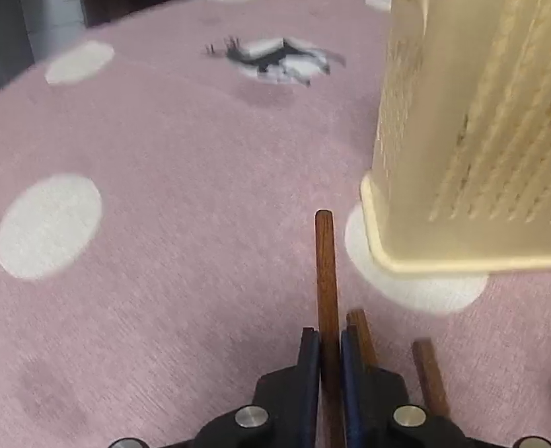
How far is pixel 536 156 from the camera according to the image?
0.374ft

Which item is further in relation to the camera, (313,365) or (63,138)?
(63,138)

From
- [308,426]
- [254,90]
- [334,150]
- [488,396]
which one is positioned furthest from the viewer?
[254,90]

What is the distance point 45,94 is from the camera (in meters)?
0.284

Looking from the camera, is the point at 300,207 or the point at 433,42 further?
the point at 300,207

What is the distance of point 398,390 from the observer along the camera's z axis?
8.7 centimetres

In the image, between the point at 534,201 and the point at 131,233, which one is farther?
the point at 131,233

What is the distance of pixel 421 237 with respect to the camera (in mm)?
154

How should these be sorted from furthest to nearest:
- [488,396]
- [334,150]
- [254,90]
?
[254,90], [334,150], [488,396]

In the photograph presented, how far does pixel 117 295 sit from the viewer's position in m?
0.166

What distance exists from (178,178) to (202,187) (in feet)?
0.055

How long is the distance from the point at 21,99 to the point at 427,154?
1.063 feet

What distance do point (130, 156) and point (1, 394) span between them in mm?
146

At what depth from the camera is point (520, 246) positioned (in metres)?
0.155

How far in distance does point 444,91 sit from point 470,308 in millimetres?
99

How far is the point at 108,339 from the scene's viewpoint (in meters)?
0.153

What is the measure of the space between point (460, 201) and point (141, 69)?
26.2 centimetres

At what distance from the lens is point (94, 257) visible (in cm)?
17.9

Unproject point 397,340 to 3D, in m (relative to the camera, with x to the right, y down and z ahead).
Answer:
(0.047, 0.046, 0.149)

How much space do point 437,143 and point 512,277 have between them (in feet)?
0.302

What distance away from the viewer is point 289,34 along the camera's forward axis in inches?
12.88

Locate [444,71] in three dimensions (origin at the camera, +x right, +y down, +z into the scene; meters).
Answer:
(0.044, -0.041, 0.096)

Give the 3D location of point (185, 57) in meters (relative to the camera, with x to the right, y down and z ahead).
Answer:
(-0.075, -0.134, 0.303)
